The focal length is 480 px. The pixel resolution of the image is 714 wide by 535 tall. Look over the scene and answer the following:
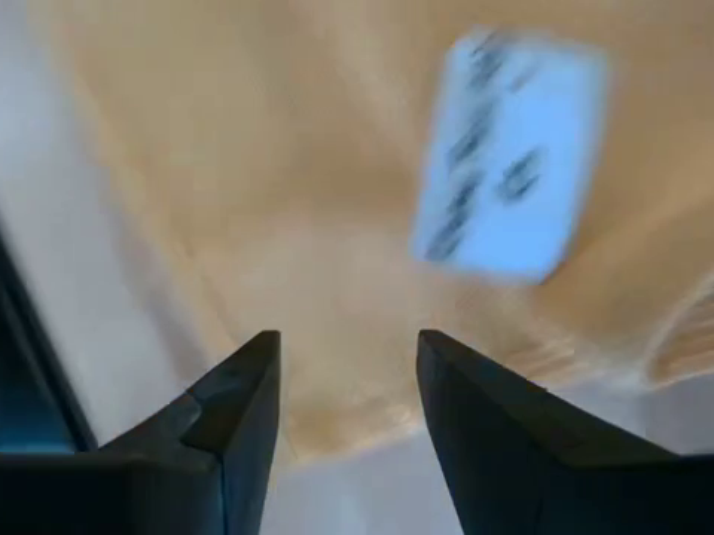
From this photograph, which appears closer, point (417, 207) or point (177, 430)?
point (177, 430)

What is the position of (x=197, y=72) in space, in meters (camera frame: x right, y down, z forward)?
(-0.049, -0.060, 0.143)

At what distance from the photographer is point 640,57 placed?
11.5 cm

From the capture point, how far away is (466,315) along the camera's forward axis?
0.450 ft

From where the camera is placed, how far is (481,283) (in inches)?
5.30

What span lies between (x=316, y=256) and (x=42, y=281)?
0.116m

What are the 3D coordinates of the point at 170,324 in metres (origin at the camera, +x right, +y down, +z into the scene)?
(-0.066, 0.020, 0.165)

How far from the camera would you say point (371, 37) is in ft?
0.424

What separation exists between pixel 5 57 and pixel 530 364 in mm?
203

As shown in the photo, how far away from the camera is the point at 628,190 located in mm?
121

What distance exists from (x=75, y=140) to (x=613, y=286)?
6.81 inches

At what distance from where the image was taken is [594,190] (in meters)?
0.123

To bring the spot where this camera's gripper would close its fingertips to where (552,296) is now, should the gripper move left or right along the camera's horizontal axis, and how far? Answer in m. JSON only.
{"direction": "right", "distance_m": 0.051}

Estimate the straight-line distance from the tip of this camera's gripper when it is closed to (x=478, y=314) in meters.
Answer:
0.043

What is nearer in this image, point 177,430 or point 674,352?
point 177,430

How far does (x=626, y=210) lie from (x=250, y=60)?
0.354 ft

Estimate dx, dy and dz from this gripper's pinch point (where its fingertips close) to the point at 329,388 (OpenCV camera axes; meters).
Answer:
(-0.009, 0.020, 0.044)

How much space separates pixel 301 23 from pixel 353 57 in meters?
0.018

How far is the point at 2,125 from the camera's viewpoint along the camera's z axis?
0.549 feet

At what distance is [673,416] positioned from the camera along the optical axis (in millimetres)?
133

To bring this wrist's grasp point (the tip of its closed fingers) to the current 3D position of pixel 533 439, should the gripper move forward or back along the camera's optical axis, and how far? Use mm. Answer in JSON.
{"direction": "back", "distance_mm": 46}

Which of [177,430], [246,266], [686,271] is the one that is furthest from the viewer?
[246,266]

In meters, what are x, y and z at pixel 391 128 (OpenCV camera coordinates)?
(0.009, -0.038, 0.132)

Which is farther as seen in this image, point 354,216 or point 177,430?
point 354,216

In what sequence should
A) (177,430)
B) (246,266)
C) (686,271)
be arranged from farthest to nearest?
(246,266) → (686,271) → (177,430)

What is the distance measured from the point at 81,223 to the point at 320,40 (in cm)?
10.7

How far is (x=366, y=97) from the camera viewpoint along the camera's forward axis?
0.133 metres
